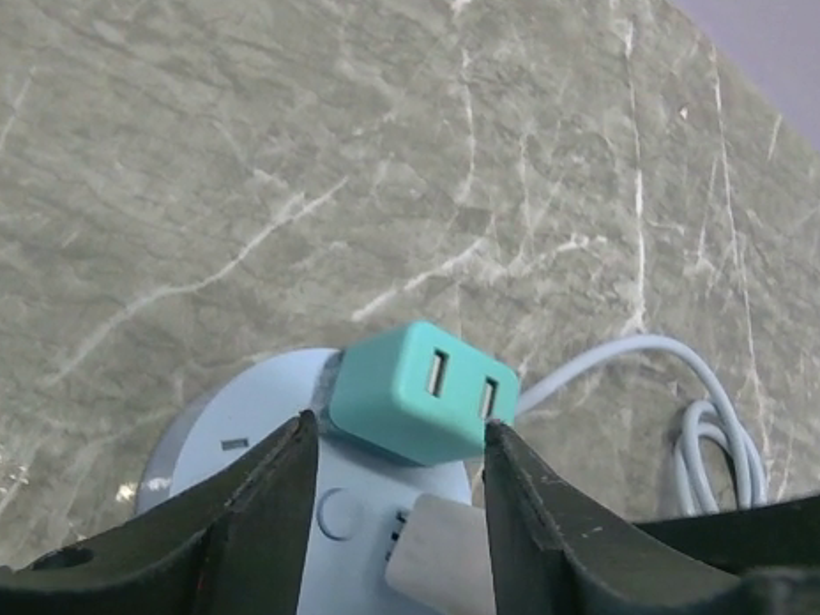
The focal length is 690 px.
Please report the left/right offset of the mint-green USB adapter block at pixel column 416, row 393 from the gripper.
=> right 0.003 m
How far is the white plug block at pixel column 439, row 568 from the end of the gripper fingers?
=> 0.049 m
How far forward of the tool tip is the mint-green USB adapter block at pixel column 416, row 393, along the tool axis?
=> 0.020 m
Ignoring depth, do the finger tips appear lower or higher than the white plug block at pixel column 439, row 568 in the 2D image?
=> higher
